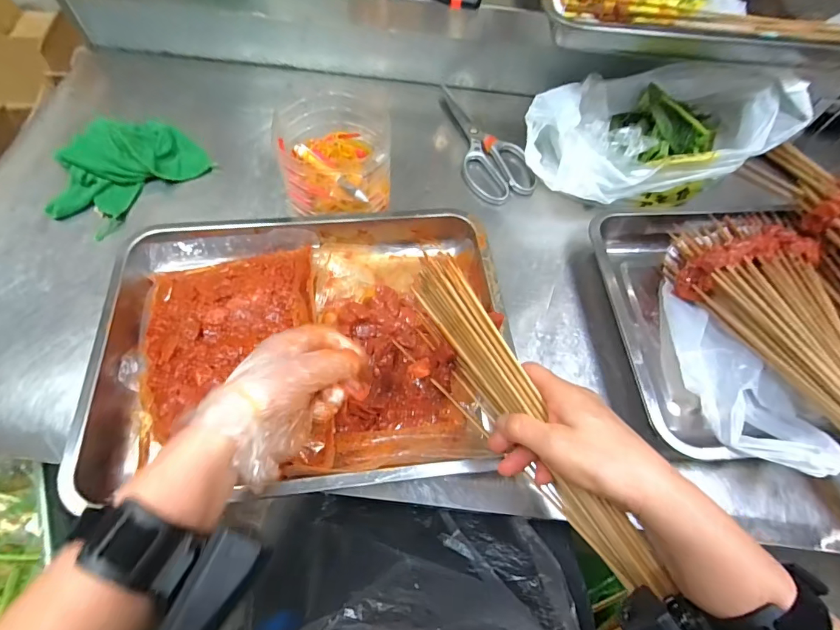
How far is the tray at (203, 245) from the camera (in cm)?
42.3
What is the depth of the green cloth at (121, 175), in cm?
52.6
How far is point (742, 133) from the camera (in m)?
0.49
